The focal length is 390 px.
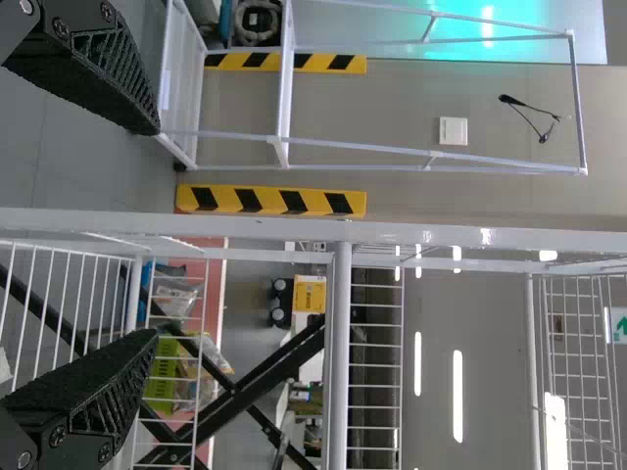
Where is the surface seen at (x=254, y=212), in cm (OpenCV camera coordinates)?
(-24.6, -7.6, 162.0)

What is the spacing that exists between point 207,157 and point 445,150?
100.5cm

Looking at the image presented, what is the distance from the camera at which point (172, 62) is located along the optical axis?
1468 mm

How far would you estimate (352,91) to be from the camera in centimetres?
167.0

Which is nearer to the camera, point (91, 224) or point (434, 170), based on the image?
point (91, 224)

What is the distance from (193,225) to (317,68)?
5.223 ft

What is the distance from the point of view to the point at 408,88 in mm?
1661

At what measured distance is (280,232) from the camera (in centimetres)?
28.5

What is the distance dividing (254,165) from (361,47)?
2.399ft

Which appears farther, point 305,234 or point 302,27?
point 302,27

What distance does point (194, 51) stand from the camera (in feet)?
5.440

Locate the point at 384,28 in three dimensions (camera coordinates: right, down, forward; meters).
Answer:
(0.326, -0.922, 1.741)

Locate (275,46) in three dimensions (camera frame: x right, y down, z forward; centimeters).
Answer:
(-16.8, -83.9, 173.9)

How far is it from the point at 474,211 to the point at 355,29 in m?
0.979

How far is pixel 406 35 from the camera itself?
1.730 m

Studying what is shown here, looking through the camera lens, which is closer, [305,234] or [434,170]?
[305,234]

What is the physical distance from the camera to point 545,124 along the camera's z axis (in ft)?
5.260

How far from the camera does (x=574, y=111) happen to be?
5.274 feet

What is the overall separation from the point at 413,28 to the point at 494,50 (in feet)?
1.210

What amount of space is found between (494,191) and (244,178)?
1.032 meters

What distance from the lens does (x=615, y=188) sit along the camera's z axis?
5.051 ft
